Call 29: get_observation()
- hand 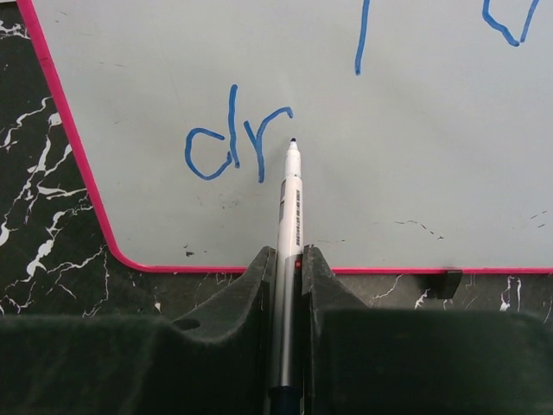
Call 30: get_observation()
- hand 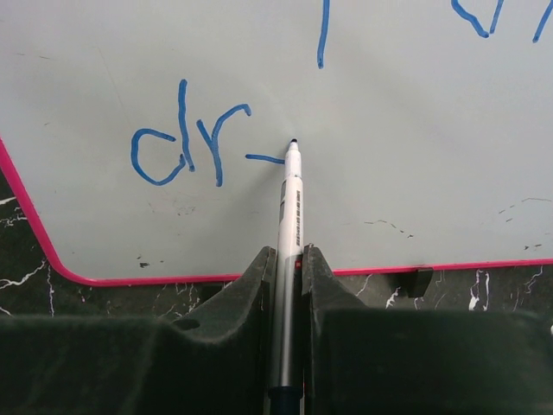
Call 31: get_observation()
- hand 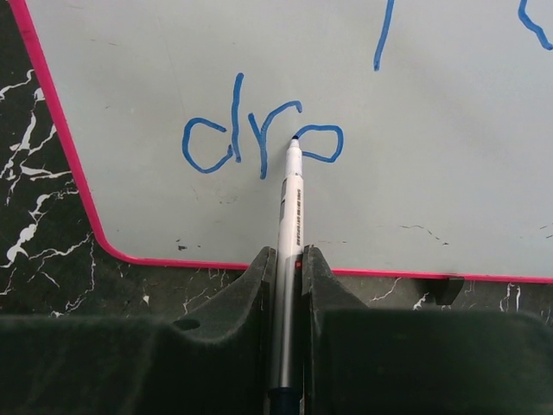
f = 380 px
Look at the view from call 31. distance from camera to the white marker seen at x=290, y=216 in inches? Close to 6.0 in.
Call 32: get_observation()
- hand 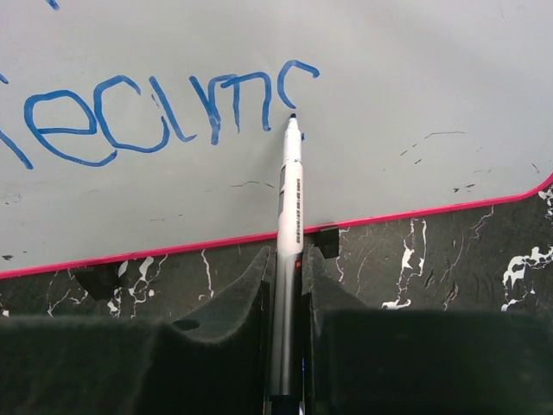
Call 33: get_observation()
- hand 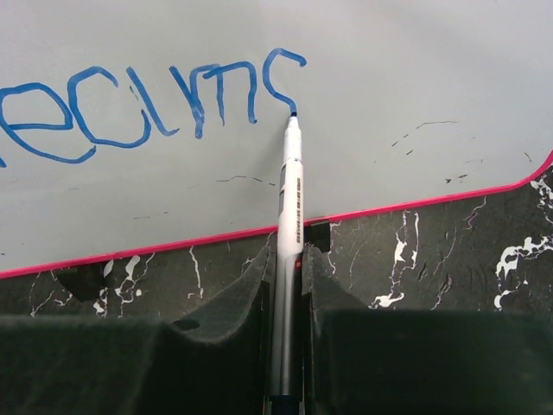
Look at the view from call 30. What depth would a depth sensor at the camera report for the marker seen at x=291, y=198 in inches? Close to 6.3 in.
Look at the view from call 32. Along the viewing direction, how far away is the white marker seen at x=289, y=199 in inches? Roughly 6.0 in.
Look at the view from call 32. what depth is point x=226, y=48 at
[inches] Around 6.2 in.
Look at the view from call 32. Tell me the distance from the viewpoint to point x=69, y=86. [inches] Approximately 6.4 in.
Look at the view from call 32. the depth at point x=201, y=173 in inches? Somewhere near 8.2 in.
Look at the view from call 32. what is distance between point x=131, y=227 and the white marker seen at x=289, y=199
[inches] Somewhere around 4.9 in.
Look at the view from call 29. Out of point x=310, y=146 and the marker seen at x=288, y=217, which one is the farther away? Point x=310, y=146 is the farther one.
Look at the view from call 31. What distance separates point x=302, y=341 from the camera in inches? It's 4.0 in away.
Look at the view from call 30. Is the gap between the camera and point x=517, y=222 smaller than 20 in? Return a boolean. True
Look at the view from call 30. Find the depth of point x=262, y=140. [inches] The depth is 7.7 in.
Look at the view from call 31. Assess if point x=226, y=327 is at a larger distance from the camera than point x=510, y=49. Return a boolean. False
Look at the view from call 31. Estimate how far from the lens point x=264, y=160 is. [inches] The depth is 8.1 in.
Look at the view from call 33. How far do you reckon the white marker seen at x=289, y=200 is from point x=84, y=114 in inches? Somewhere around 3.8 in.
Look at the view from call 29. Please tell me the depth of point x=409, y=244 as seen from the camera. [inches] Depth: 10.6 in.
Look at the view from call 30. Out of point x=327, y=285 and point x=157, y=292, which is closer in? Point x=327, y=285, it seems.
